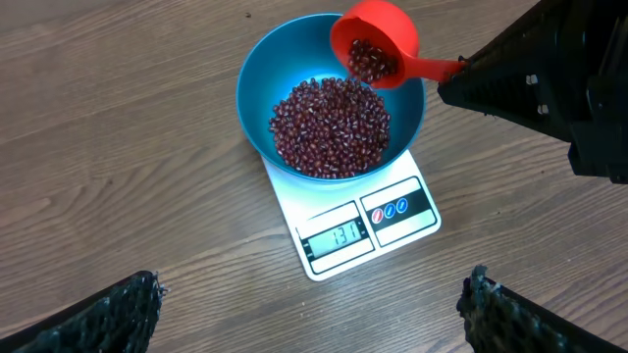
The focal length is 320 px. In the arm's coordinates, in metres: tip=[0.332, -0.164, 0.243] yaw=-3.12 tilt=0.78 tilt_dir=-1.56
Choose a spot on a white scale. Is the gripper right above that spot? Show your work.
White scale: pixel (354, 220)
Spot straight below the gripper: (311, 285)
Error right in the picture: about 0.044 m
Error up in the picture: about 0.064 m
Picture right, in the arm's axes = (cos(yaw), sin(yaw)) = (cos(-3.12), sin(-3.12)) = (-1.000, -0.022)
Picture up, in the arm's axes = (-sin(yaw), cos(yaw)) = (0.022, -1.000)
Move = error right * picture right + error up * picture up = 0.044 * (-1.000, -0.022) + 0.064 * (0.022, -1.000) = (-0.043, -0.065) m
Goal = tip + move = (0.332, -0.164) + (-0.043, -0.065) = (0.289, -0.229) m
Distance to move = sqrt((-0.043)^2 + (-0.065)^2) = 0.078 m
Lined up (within 0.02 m)? 0.078 >= 0.02, so no
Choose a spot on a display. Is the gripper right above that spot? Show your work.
Display: pixel (340, 235)
Spot straight below the gripper: (311, 285)
Error right in the picture: about 0.030 m
Error up in the picture: about 0.048 m
Picture right, in the arm's axes = (cos(yaw), sin(yaw)) = (cos(-3.12), sin(-3.12)) = (-1.000, -0.022)
Picture up, in the arm's axes = (-sin(yaw), cos(yaw)) = (0.022, -1.000)
Move = error right * picture right + error up * picture up = 0.030 * (-1.000, -0.022) + 0.048 * (0.022, -1.000) = (-0.029, -0.049) m
Goal = tip + move = (0.332, -0.164) + (-0.029, -0.049) = (0.303, -0.213) m
Distance to move = sqrt((-0.029)^2 + (-0.049)^2) = 0.057 m
Lined up (within 0.02 m)? 0.057 >= 0.02, so no
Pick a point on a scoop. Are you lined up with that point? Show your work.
Scoop: pixel (376, 21)
Spot straight below the gripper: (311, 285)
Error right in the picture: about 0.039 m
Error up in the picture: about 0.160 m
Picture right, in the arm's axes = (cos(yaw), sin(yaw)) = (cos(-3.12), sin(-3.12)) = (-1.000, -0.022)
Picture up, in the arm's axes = (-sin(yaw), cos(yaw)) = (0.022, -1.000)
Move = error right * picture right + error up * picture up = 0.039 * (-1.000, -0.022) + 0.160 * (0.022, -1.000) = (-0.035, -0.161) m
Goal = tip + move = (0.332, -0.164) + (-0.035, -0.161) = (0.297, -0.325) m
Distance to move = sqrt((-0.035)^2 + (-0.161)^2) = 0.165 m
Lined up (within 0.02 m)? 0.165 >= 0.02, so no
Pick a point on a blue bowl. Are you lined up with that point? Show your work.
Blue bowl: pixel (290, 58)
Spot straight below the gripper: (311, 285)
Error right in the picture: about -0.023 m
Error up in the picture: about 0.223 m
Picture right, in the arm's axes = (cos(yaw), sin(yaw)) = (cos(-3.12), sin(-3.12)) = (-1.000, -0.022)
Picture up, in the arm's axes = (-sin(yaw), cos(yaw)) = (0.022, -1.000)
Move = error right * picture right + error up * picture up = -0.023 * (-1.000, -0.022) + 0.223 * (0.022, -1.000) = (0.028, -0.222) m
Goal = tip + move = (0.332, -0.164) + (0.028, -0.222) = (0.360, -0.386) m
Distance to move = sqrt(0.028^2 + (-0.222)^2) = 0.224 m
Lined up (within 0.02 m)? 0.224 >= 0.02, so no
